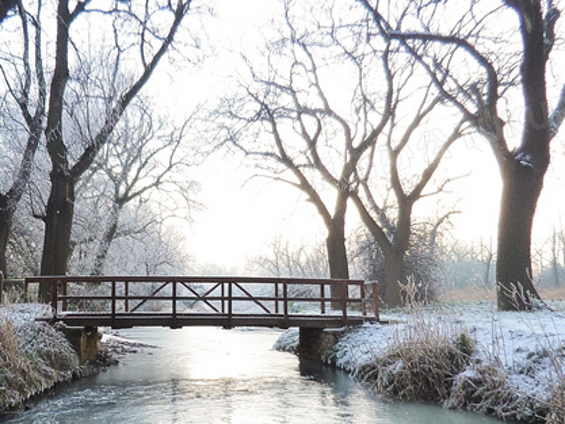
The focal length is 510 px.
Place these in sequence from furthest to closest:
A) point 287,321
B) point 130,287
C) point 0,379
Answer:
point 130,287 → point 287,321 → point 0,379

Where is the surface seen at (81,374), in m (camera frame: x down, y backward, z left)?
(2.74, -8.10, 3.37)

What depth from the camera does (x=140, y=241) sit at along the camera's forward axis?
19832 millimetres

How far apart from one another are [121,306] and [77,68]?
849 cm

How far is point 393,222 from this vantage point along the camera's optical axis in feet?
61.0

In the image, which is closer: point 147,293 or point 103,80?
point 103,80

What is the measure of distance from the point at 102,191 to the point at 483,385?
14440mm

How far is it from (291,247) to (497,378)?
35355mm

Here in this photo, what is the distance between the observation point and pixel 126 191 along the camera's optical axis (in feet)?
54.9

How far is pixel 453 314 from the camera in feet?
25.4

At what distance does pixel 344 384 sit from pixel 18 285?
1075 centimetres

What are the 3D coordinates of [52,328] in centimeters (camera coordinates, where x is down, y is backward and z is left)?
(187, -771, 370)

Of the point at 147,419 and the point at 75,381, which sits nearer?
the point at 147,419

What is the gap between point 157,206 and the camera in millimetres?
18968

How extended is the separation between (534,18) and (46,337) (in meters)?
9.63

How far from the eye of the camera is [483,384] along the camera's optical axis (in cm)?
623

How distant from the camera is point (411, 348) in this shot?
7204mm

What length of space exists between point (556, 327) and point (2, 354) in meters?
6.62

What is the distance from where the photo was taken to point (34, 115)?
11.1 metres

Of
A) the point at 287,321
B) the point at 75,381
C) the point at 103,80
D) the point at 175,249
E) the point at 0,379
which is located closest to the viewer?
the point at 0,379

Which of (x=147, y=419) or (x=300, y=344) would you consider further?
(x=300, y=344)

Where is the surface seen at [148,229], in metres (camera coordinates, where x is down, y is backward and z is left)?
(0.73, -20.36, 5.50)

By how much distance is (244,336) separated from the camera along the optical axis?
15.6m
